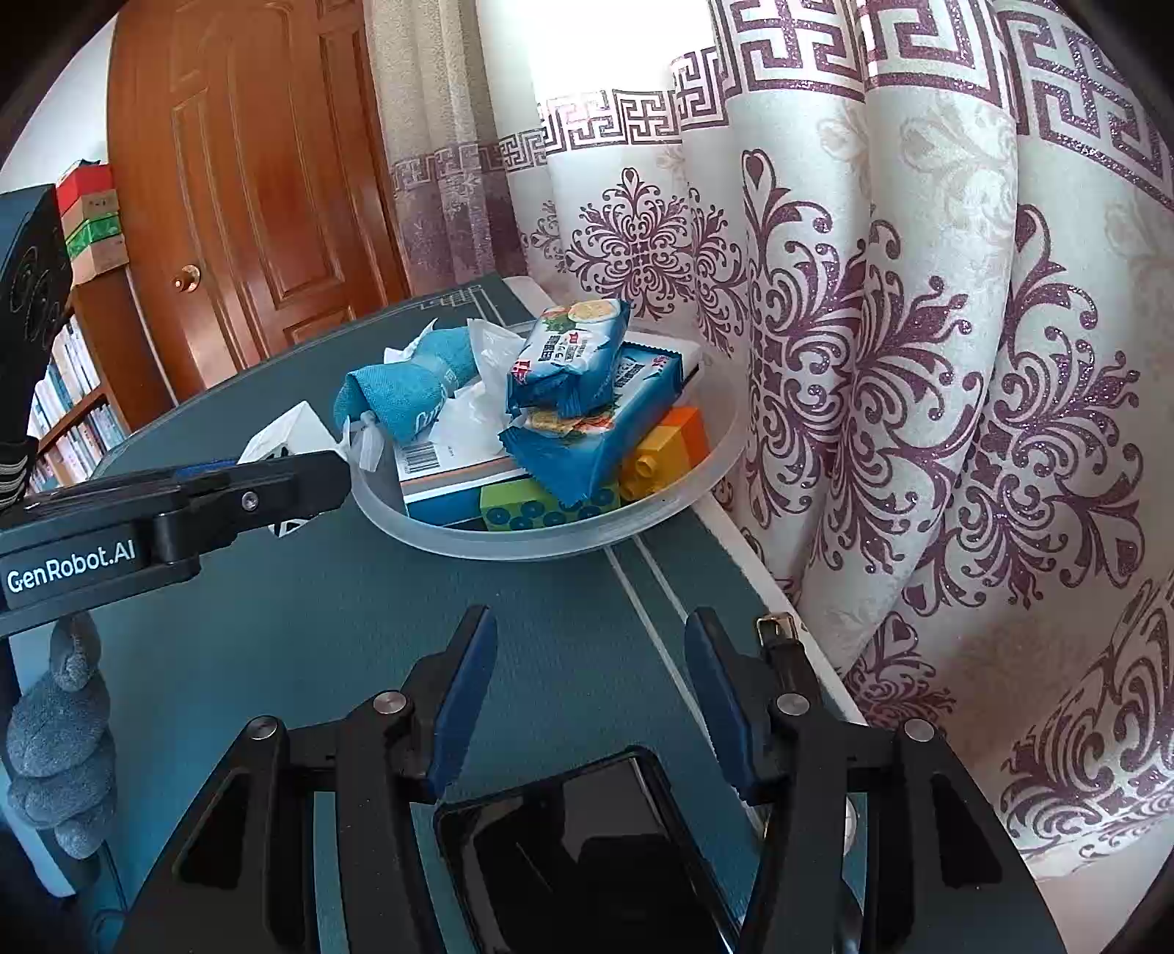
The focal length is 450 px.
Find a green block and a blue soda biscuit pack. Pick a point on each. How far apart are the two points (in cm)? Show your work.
Green block: pixel (515, 505), depth: about 18.9 cm
Blue soda biscuit pack: pixel (564, 369), depth: about 17.4 cm
Gap across the image: about 5.8 cm
Depth gap = 18.9 - 17.4 = 1.5 cm
Total distance = sqrt(gap across the image^2 + depth gap^2) = sqrt(5.8^2 + 1.5^2) = 6.0 cm
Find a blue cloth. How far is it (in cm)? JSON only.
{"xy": [405, 395], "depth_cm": 20.4}
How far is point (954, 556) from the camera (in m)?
0.118
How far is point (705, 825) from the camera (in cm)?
11.2
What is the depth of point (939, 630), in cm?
13.4
